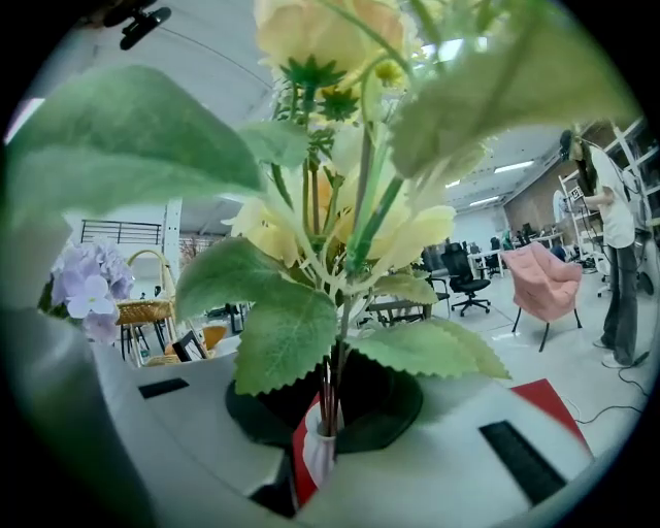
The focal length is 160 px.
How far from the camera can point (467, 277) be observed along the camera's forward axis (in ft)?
6.861

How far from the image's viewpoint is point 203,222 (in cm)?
80.8

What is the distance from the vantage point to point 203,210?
0.680 meters

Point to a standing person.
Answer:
(611,236)

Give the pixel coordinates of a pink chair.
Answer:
(545, 284)

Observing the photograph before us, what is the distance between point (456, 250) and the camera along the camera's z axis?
227.2cm

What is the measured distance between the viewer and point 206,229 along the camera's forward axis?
0.915 meters

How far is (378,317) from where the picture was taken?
1.505 m

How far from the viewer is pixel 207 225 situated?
0.857 metres

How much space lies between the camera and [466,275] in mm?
2089

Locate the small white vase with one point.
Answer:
[319,452]
